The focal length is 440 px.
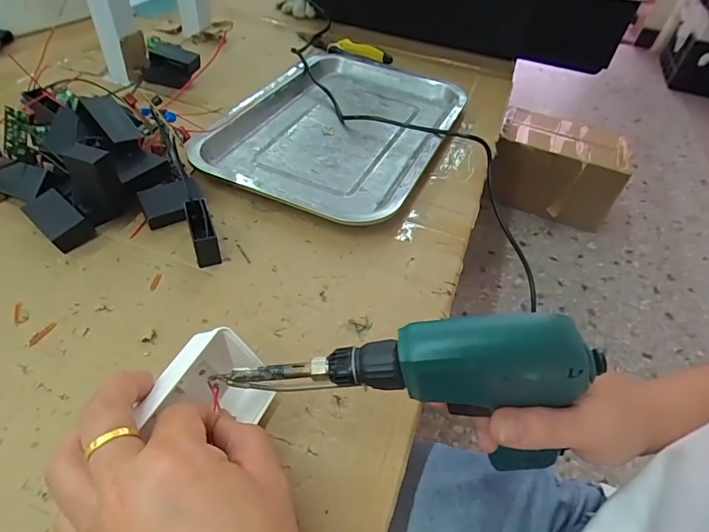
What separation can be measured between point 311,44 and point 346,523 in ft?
2.047

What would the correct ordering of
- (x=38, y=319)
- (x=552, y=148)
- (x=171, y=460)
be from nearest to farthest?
(x=171, y=460)
(x=38, y=319)
(x=552, y=148)

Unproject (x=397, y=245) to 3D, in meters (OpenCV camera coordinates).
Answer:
(0.037, -0.017, 0.371)

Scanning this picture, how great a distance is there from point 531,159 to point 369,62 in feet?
4.016

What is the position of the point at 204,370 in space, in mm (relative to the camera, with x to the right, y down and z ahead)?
(-86, 60, 253)

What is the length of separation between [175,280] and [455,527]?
0.260 m

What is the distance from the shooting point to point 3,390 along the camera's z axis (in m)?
0.258

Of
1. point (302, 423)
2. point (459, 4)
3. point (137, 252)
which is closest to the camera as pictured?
point (302, 423)

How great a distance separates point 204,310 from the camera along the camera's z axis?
1.012 feet

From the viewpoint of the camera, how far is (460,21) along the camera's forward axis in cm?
79.4

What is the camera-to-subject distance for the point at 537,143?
1.643 m

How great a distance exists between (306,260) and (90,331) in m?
0.157

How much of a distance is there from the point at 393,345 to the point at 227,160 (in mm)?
298

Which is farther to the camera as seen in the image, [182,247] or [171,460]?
[182,247]

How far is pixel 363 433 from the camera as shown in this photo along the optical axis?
0.852 ft

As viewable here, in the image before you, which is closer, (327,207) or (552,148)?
(327,207)

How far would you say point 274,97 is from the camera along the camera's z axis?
502 mm

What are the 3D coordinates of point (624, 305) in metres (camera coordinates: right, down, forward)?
(0.906, 0.131, 1.476)

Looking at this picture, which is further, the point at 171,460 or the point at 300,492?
the point at 300,492

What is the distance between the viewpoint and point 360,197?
0.411m

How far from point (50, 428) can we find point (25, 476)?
0.025 metres

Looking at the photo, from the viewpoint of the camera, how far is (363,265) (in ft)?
1.155

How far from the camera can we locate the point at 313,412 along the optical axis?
0.871ft
